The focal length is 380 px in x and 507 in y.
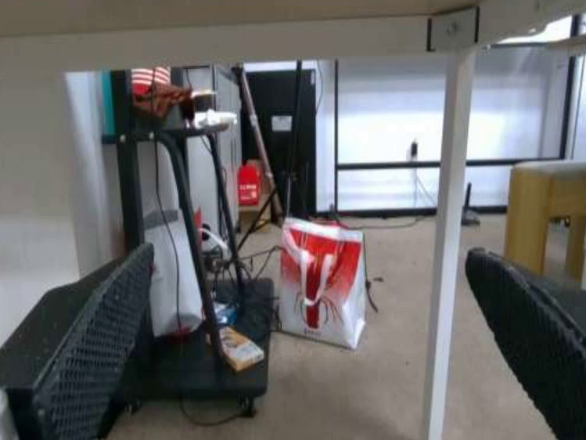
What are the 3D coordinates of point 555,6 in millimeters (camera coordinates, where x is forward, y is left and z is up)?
(446, -295, 180)

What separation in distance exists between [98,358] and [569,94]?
3.194 m

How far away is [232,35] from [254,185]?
6.102 ft

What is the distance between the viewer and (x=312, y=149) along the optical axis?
2846mm

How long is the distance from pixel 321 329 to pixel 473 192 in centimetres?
213.1

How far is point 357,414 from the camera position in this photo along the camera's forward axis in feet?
3.352

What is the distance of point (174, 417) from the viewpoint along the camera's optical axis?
1.008 metres

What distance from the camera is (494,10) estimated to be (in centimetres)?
56.5

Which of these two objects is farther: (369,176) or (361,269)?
(369,176)

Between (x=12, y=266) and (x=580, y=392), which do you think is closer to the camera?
(x=580, y=392)

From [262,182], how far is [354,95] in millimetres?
832

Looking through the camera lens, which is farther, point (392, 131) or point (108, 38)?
point (392, 131)

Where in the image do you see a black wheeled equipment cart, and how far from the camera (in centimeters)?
(212,349), 104.3 centimeters

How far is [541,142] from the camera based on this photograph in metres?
2.926

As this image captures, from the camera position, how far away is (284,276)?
136.9 cm

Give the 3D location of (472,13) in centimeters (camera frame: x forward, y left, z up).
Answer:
(61.5, -28.0, 24.2)

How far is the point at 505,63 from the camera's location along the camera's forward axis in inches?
111.27

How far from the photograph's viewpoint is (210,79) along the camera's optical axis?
5.985 feet
